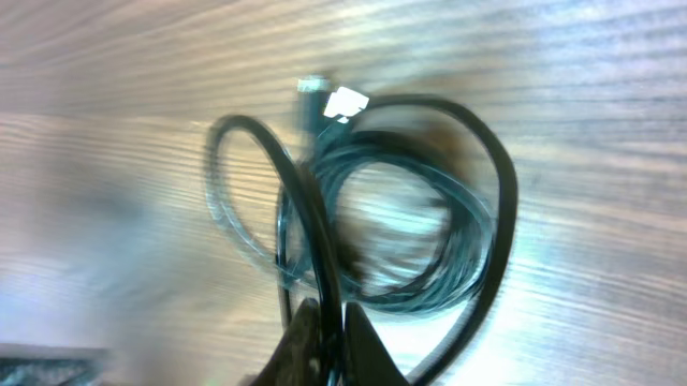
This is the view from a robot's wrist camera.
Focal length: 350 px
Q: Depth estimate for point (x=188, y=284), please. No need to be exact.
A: Around 29cm.
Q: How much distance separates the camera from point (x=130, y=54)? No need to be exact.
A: Around 22cm.
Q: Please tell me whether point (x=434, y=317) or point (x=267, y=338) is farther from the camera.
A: Point (x=267, y=338).
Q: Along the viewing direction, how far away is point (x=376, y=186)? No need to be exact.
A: Around 20cm.
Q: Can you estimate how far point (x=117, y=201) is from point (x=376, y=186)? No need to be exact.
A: Around 22cm.
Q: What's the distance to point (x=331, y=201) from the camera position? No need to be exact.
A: Around 21cm.
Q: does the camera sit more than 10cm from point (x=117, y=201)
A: Yes.
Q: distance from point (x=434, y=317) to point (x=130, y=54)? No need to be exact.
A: Around 25cm.
